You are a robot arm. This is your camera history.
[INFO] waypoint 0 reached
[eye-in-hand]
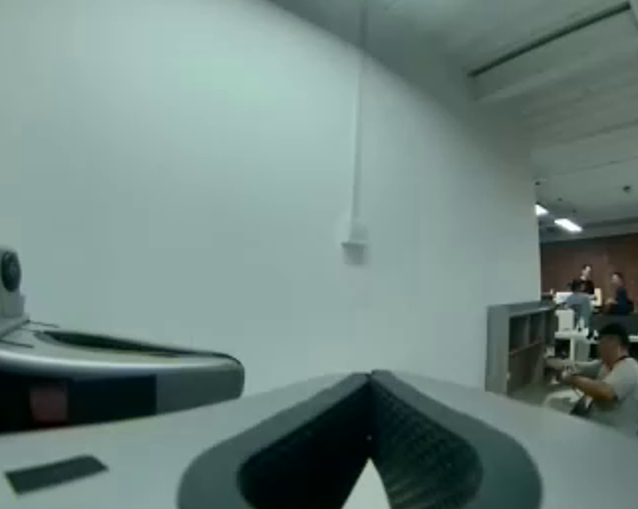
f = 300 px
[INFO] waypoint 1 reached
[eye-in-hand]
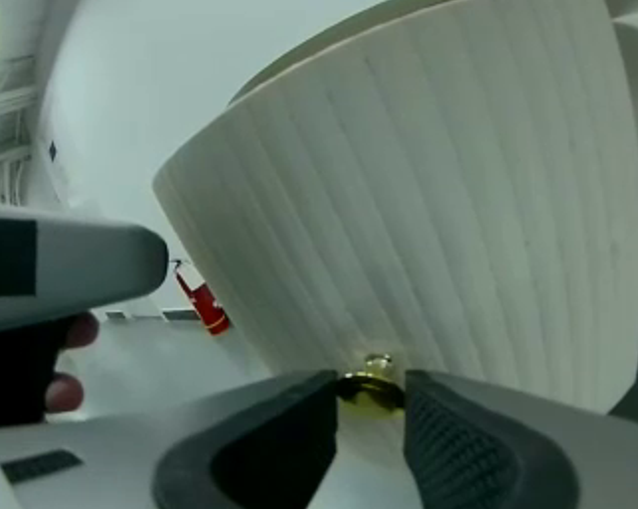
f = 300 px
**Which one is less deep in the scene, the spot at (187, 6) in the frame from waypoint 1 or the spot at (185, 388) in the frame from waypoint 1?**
the spot at (187, 6) in the frame from waypoint 1

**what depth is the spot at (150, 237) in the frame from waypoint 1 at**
10 centimetres

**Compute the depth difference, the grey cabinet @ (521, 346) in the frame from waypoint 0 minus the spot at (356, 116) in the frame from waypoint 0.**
45 centimetres

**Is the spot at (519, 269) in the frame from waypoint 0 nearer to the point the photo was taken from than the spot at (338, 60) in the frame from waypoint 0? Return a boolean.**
false

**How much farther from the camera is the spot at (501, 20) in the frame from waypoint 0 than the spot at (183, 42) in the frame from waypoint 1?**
15 centimetres

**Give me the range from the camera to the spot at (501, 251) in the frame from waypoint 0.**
172 centimetres

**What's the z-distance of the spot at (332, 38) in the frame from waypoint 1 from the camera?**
20 centimetres

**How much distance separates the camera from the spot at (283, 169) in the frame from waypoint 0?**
96 centimetres

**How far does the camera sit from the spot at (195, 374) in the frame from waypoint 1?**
156 centimetres

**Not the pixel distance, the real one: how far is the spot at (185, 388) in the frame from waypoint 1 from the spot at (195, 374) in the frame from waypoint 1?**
9 centimetres

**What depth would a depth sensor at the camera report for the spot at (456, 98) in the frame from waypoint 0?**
153 centimetres

